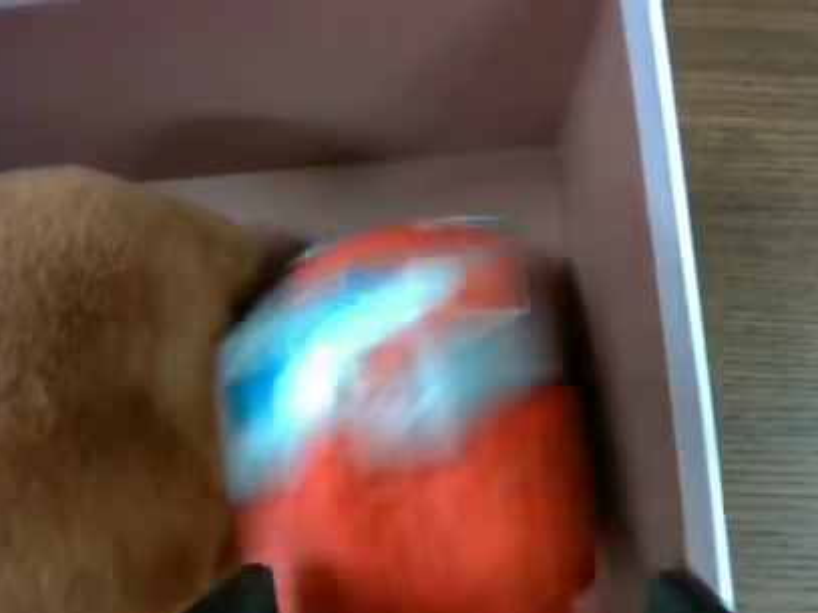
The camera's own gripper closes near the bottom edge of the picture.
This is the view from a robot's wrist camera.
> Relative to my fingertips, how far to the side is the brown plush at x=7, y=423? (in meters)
Left 0.073 meters
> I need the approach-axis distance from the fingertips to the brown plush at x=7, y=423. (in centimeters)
1.8 centimeters
